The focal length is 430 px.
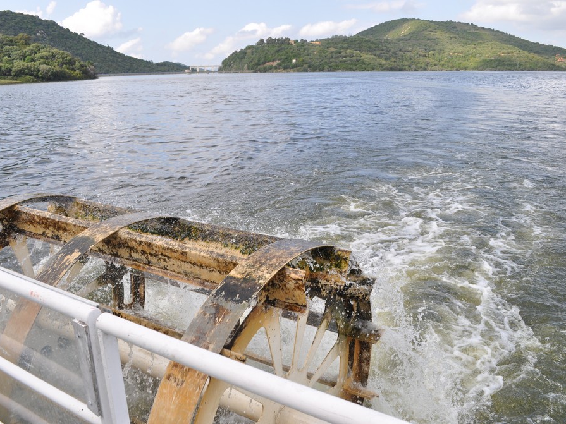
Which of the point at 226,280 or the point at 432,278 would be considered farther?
the point at 432,278

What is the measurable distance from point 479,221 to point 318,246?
5953 millimetres

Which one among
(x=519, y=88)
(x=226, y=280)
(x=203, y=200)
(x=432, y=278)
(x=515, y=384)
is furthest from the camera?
(x=519, y=88)

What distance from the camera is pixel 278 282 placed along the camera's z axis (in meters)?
3.40

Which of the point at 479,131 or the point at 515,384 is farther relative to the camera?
the point at 479,131

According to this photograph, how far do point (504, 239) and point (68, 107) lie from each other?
98.6 ft

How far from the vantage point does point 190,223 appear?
4.73 meters

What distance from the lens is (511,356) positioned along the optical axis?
15.6ft

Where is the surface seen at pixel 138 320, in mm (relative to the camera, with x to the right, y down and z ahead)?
(-1280, 960, 3788)

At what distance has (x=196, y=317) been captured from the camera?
9.90 ft

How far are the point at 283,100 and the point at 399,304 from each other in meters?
29.2

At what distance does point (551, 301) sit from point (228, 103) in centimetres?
2827

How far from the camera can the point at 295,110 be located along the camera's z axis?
26542mm

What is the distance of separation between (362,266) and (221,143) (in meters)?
10.8

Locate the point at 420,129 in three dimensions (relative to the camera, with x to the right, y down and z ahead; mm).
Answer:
(6036, -3627, 18584)

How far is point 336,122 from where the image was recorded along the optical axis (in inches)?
835

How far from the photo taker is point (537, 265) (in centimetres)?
657

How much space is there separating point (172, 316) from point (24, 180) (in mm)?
8279

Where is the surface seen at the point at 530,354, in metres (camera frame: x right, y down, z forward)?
(2.77, 1.60, 4.74)

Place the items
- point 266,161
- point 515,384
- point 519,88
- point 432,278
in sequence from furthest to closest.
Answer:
1. point 519,88
2. point 266,161
3. point 432,278
4. point 515,384

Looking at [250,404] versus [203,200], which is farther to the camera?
[203,200]

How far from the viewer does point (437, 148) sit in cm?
1485

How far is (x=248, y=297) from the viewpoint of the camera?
3084 mm
